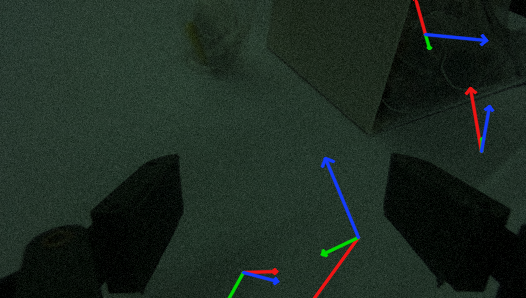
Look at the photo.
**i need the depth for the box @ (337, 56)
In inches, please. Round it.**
7 in

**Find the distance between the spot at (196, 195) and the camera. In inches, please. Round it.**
6 in

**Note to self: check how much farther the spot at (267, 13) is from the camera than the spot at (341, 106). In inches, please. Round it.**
4 in

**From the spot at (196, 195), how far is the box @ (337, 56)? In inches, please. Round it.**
5 in

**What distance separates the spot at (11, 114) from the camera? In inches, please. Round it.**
6 in

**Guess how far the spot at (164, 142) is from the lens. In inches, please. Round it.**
7 in

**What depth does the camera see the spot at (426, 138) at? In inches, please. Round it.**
8 in

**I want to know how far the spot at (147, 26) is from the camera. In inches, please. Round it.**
10 in

